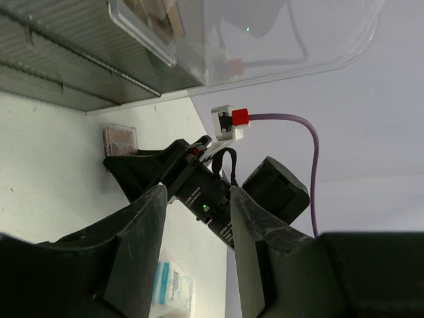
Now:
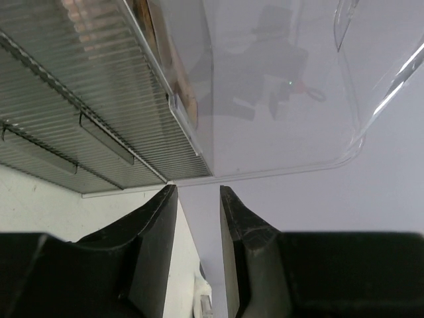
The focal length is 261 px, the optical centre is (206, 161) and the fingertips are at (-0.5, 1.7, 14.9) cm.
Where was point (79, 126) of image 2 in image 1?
[32, 45]
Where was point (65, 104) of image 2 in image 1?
[6, 22]
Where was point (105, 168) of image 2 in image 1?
[91, 86]
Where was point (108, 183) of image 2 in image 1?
[102, 100]
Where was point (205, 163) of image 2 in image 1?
[191, 74]
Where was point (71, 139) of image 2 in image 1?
[37, 60]
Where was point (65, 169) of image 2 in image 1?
[51, 90]
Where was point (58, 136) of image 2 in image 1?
[24, 57]
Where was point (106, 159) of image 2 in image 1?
[85, 77]
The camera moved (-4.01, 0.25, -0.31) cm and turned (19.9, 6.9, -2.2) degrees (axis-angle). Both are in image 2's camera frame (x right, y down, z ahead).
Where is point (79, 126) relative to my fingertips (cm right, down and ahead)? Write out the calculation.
Same point in image 1: (32, 45)
Lens distortion: small
Corrected for the turn = (32, 45) rotated by (-19.9, -6.9, 2.2) degrees = (5, 130)
Shift in x = 5 - 79 = -74 px
Pixels from centre = 5 - 206 = -201 px
Depth = (focal length * move right - pixels from centre * move ahead) / shift = (261 * (-4.01) - (-201) * (-0.31)) / (-74) = (-1046.61 - 62.31) / (-74) = -1108.92 / (-74) = 15.0 cm
Right of the camera = (x - centre x) * depth / focal length = (79 - 206) * 15.0 / 261 = -7.3 cm
Down from the camera = (y - centre y) * depth / focal length = (126 - 161) * 15.0 / 261 = -2.0 cm
Offset = (right, down, depth) - fingertips = (-7.3, -2.0, 15.0) - (-0.5, 1.7, 14.9) = (-6.8, -3.7, 0.1) cm
Is that point where the fingertips would close? no
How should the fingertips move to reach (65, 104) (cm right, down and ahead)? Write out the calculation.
Same point in image 1: (6, 22)
Lens distortion: small
Corrected for the turn = (6, 22) rotated by (-19.9, -6.9, 2.2) degrees = (-16, 108)
Shift in x = -16 - 65 = -81 px
Pixels from centre = -16 - 206 = -222 px
Depth = (focal length * move right - pixels from centre * move ahead) / shift = (261 * (-4.01) - (-222) * (-0.31)) / (-81) = (-1046.61 - 68.82) / (-81) = -1115.43 / (-81) = 13.8 cm
Right of the camera ~ -7.6 cm
Down from the camera ~ -3.1 cm
Offset = (right, down, depth) - fingertips = (-7.6, -3.1, 13.8) - (-0.5, 1.7, 14.9) = (-7.1, -4.8, -1.1) cm
Is that point where the fingertips would close? no
